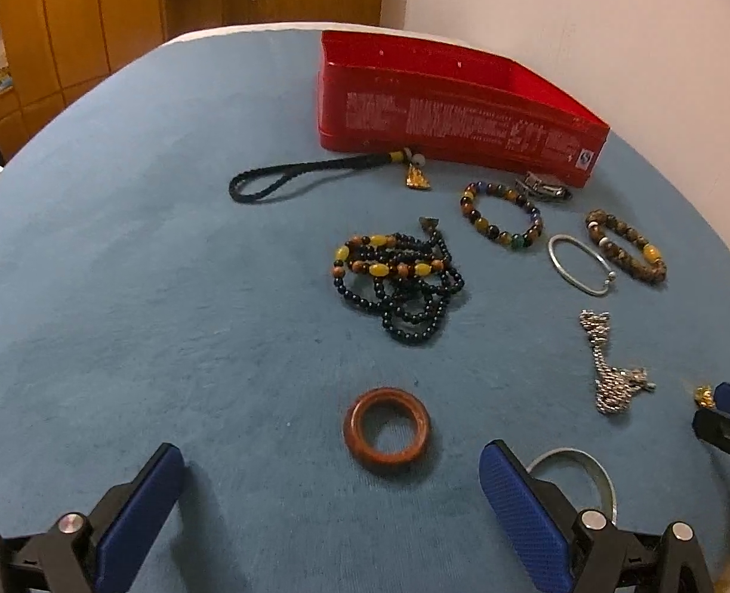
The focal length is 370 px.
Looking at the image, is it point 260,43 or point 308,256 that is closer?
point 308,256

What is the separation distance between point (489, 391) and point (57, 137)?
502 mm

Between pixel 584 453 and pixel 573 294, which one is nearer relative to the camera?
pixel 584 453

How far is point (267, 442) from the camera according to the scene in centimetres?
11.2

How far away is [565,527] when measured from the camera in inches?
2.42

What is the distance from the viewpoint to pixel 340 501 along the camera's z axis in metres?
0.102

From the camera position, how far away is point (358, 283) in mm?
161

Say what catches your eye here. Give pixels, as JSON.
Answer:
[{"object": "bangle", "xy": [581, 470]}]

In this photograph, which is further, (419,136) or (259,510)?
(419,136)

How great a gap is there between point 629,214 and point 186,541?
400 millimetres

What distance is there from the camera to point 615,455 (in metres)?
0.121

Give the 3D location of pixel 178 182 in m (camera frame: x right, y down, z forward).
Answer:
(-0.121, -0.079, 0.212)

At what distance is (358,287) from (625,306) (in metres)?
0.168

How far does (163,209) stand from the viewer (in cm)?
19.1

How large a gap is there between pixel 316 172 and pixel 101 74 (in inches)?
91.23

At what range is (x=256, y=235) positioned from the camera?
7.09 inches

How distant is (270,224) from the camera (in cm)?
18.7

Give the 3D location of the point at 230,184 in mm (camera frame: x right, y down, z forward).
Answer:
(-80, -70, 205)
